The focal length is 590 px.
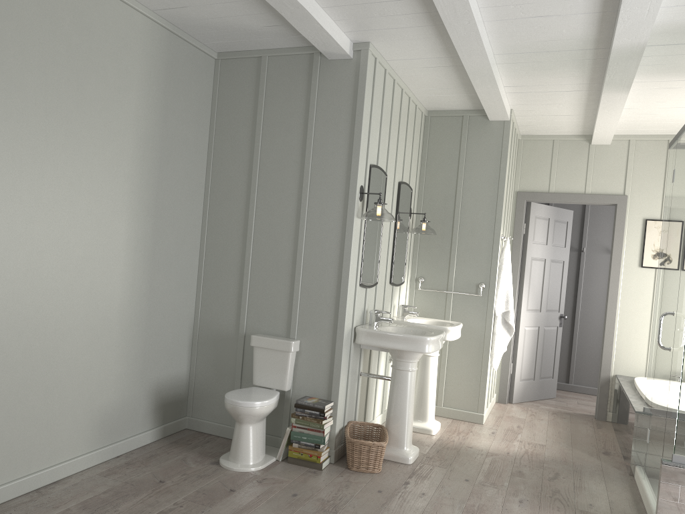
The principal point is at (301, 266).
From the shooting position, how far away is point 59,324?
321cm

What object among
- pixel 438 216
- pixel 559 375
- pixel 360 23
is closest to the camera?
pixel 360 23

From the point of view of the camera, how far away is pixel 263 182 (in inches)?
164

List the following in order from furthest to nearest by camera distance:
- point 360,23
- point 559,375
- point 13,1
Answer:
point 559,375 > point 360,23 > point 13,1

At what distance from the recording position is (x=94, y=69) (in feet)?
10.7

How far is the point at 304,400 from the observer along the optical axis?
3843 mm

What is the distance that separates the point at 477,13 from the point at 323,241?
1643 millimetres

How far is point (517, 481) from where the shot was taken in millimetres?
3881

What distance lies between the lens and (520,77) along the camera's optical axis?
14.2 ft

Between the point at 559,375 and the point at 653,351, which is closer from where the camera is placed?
the point at 653,351

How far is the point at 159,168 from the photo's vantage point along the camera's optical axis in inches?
152

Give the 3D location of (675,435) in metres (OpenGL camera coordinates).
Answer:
(1.94, -0.88, -3.07)

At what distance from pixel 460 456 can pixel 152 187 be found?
113 inches

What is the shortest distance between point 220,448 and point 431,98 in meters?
3.30

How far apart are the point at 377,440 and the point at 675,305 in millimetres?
2043

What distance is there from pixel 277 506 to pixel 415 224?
308 cm

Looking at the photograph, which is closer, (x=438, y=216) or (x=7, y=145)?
(x=7, y=145)

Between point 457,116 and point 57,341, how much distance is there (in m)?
3.92

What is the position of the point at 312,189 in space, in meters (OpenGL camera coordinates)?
(0.08, 0.52, -4.02)

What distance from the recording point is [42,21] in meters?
2.93

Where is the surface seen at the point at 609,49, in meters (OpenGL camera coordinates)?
(1.89, 1.33, -3.63)

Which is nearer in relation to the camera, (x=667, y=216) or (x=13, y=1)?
(x=13, y=1)

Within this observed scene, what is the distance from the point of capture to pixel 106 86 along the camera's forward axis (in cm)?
337
